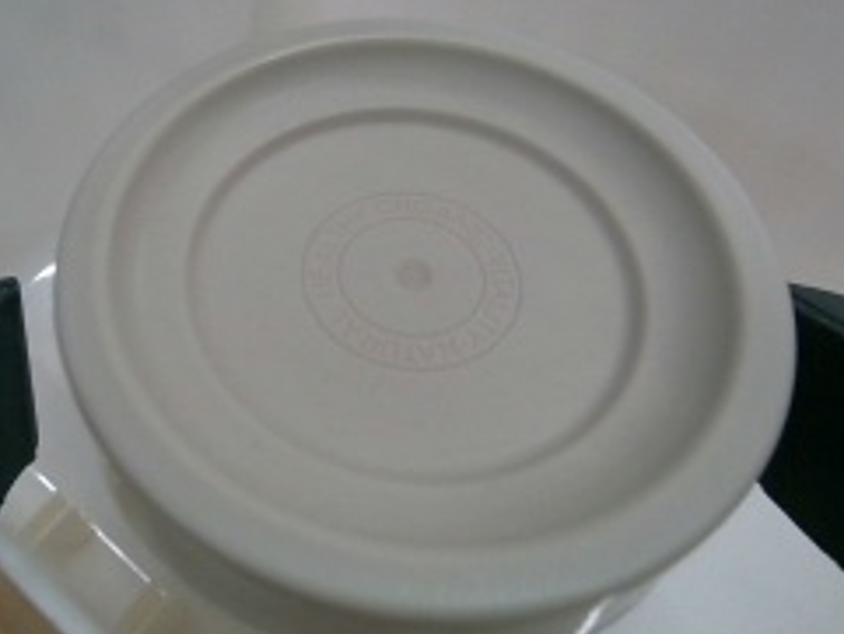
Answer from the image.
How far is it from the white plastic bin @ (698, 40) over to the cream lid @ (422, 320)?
around 9.5 cm
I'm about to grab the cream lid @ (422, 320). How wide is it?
around 7.4 cm
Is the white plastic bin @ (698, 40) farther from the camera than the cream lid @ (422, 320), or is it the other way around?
the white plastic bin
